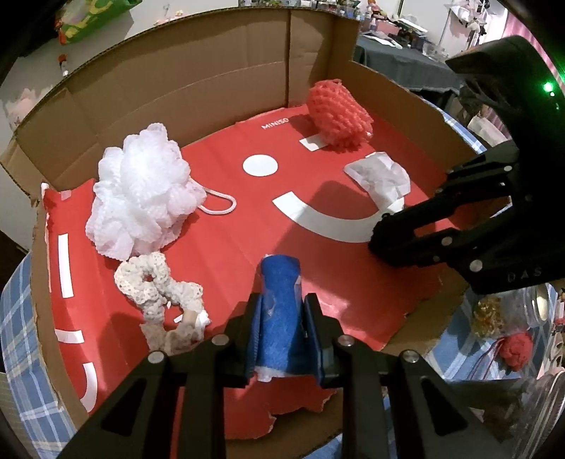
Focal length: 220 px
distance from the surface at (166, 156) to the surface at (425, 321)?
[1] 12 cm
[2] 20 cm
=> 2
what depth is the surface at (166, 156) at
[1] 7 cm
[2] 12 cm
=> 2
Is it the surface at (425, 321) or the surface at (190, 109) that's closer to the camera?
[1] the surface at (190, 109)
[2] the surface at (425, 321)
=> 2
